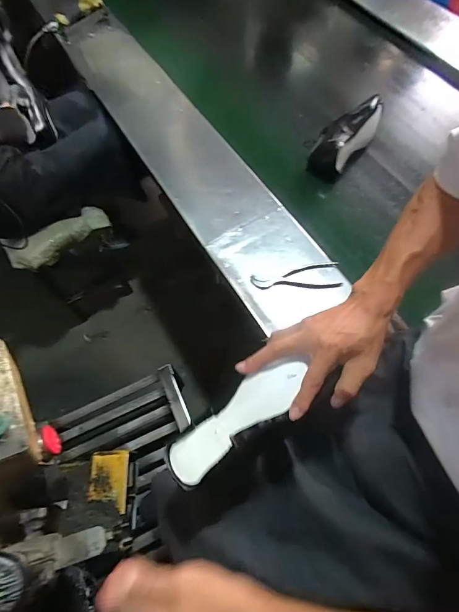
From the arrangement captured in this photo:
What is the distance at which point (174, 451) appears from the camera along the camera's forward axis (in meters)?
0.451

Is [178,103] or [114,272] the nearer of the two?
[178,103]

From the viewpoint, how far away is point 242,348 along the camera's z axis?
144.3cm

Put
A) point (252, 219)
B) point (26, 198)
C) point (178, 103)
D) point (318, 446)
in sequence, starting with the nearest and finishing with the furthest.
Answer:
point (318, 446) → point (252, 219) → point (26, 198) → point (178, 103)

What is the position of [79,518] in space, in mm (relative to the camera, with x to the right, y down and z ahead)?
(-378, 538, 877)

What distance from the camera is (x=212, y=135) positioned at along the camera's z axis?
1.008 meters

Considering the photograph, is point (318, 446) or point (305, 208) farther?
point (305, 208)

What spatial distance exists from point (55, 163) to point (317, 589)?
116.3 cm

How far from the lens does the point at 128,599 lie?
343mm

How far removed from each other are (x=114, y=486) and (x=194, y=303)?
28.37 inches

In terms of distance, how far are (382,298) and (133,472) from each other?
35.51 inches

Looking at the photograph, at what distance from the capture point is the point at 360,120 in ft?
3.068

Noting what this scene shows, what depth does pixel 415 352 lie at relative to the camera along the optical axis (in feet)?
1.493

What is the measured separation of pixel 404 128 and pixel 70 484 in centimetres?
138.1

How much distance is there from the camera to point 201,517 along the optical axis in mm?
508

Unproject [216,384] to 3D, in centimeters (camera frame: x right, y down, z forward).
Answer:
(-5.1, 31.4, 138.6)

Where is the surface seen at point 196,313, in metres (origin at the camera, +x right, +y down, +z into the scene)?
(-0.135, 0.032, 1.421)

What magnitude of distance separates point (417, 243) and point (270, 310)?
1.192 feet

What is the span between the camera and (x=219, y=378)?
1.402 m

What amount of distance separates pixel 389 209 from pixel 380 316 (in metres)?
0.574

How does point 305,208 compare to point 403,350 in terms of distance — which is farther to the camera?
point 305,208

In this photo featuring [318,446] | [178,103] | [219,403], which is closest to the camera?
[318,446]

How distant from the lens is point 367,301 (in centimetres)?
42.1
